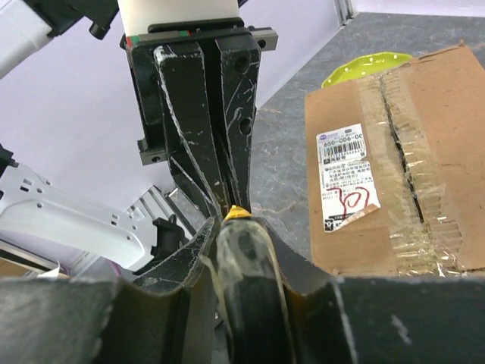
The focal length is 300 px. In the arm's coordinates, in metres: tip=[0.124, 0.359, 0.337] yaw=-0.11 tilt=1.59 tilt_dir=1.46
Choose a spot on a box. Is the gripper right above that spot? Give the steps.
Box: pixel (396, 158)
Going straight down, the gripper lands at: (316, 307)
Gap right in the picture: about 0.103 m
Gap up in the picture: about 0.123 m
Picture right, in the arm's axes = (cos(yaw), sin(yaw)) = (cos(-0.11), sin(-0.11)) = (0.994, -0.110)
Picture up, in the arm's axes = (-sin(yaw), cos(yaw)) = (0.110, 0.994)
Move = gap right * picture right + gap up * picture up = 0.103 * (0.994, -0.110) + 0.123 * (0.110, 0.994) = (0.116, 0.111) m
Target = tip + move = (0.124, 0.359) + (0.116, 0.111) = (0.240, 0.470) m
Length of the move = sqrt(0.116^2 + 0.111^2) = 0.161 m
Lined up (within 0.02 m)? 0.161 >= 0.02, so no
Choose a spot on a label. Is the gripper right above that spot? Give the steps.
Label: pixel (347, 187)
Going straight down, the gripper lands at: (316, 307)
Gap right in the picture: about 0.051 m
Gap up in the picture: about 0.105 m
Picture right, in the arm's axes = (cos(yaw), sin(yaw)) = (cos(-0.11), sin(-0.11)) = (0.994, -0.110)
Picture up, in the arm's axes = (-sin(yaw), cos(yaw)) = (0.110, 0.994)
Move = gap right * picture right + gap up * picture up = 0.051 * (0.994, -0.110) + 0.105 * (0.110, 0.994) = (0.062, 0.099) m
Target = tip + move = (0.124, 0.359) + (0.062, 0.099) = (0.186, 0.458) m
Length of the move = sqrt(0.062^2 + 0.099^2) = 0.117 m
Lined up (within 0.02 m)? 0.117 >= 0.02, so no
